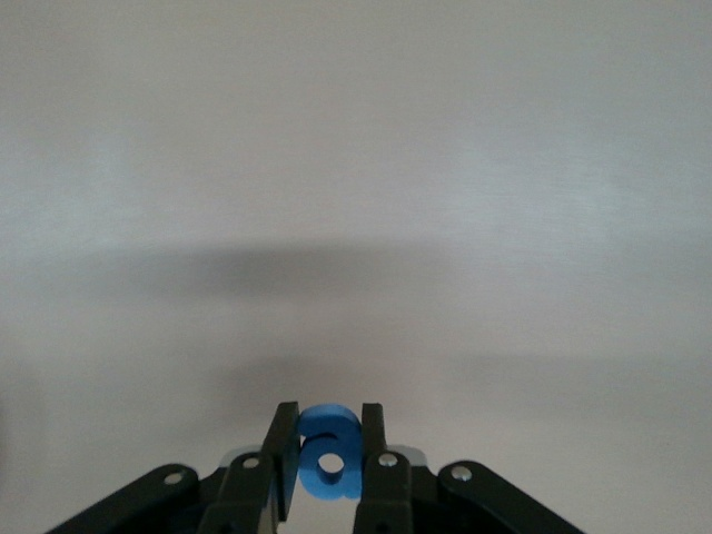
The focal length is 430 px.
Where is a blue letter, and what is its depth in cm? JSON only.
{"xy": [328, 450], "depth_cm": 13.8}
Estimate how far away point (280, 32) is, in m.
0.243
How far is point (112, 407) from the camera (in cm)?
27.0
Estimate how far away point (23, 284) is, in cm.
26.8
